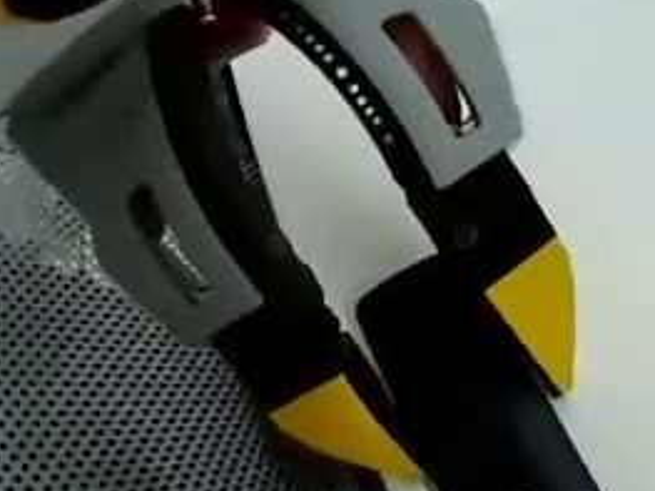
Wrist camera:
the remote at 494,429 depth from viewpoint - 13.7 centimetres
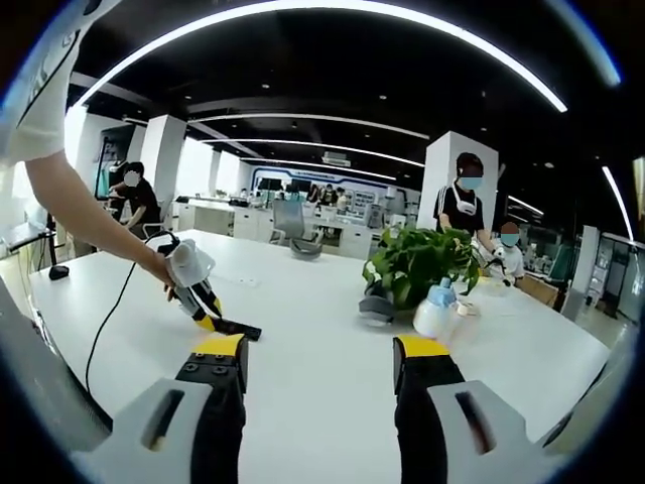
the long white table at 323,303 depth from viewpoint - 63.8 centimetres
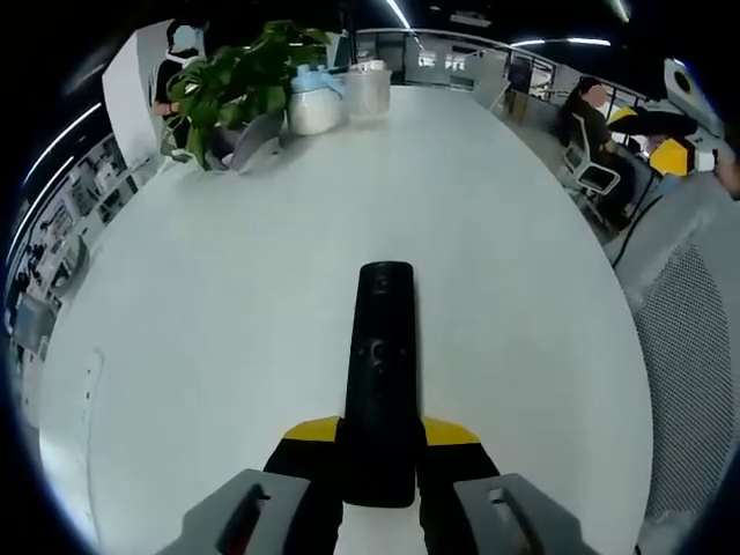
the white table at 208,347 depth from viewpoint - 14.9 centimetres
